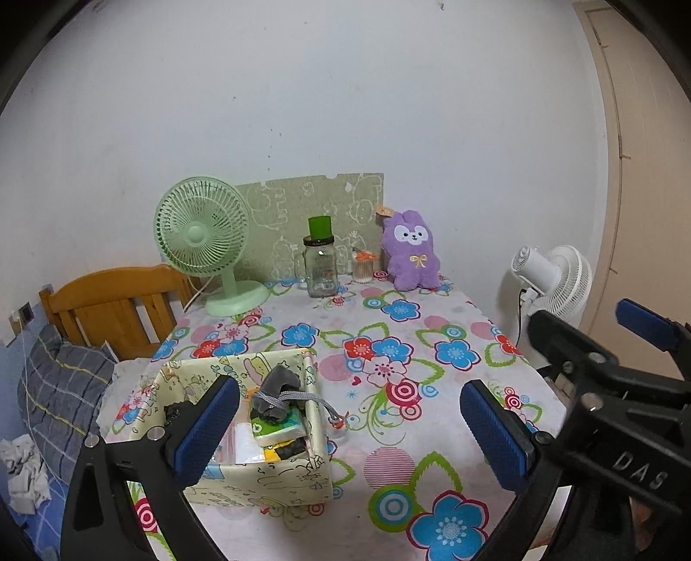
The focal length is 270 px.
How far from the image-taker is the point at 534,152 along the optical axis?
634 millimetres

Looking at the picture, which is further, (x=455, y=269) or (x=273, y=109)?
(x=455, y=269)

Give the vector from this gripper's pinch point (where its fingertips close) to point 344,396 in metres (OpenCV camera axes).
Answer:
(-0.005, 0.099, 0.226)

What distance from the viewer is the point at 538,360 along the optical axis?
1.103 m

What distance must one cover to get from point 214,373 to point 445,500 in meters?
0.301

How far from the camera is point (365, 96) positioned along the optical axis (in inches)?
21.42

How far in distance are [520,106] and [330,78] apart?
0.620 metres

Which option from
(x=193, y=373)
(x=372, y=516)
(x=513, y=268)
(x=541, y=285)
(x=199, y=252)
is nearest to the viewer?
(x=372, y=516)

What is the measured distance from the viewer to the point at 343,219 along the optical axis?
0.699 m

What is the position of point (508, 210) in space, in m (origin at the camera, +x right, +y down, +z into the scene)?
(0.528, -0.300, 0.727)

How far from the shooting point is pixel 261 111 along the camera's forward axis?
53.1 centimetres

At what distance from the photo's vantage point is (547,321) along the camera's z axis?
0.092 m

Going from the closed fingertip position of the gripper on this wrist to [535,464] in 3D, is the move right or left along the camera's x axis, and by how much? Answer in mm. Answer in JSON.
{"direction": "right", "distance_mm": 56}

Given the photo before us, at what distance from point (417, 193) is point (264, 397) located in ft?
2.166

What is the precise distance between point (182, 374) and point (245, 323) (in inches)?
10.69

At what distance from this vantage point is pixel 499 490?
7.85 inches

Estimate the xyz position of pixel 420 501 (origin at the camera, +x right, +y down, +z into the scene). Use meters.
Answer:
(0.074, 0.206, 0.209)

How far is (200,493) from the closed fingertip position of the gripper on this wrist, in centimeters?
21.0

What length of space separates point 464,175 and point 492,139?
16.9 cm

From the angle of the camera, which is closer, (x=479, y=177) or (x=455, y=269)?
(x=479, y=177)

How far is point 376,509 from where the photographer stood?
207 mm

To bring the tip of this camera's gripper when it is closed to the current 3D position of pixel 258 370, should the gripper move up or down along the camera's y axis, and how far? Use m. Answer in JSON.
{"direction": "down", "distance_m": 0.047}

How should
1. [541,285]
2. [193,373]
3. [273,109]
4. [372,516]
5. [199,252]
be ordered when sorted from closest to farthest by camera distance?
[372,516] → [193,373] → [199,252] → [273,109] → [541,285]

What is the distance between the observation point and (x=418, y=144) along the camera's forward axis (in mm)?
619

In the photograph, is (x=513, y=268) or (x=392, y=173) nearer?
(x=392, y=173)

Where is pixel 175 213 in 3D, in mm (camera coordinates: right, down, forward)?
(-334, -170, 415)

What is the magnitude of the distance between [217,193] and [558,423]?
0.677 m
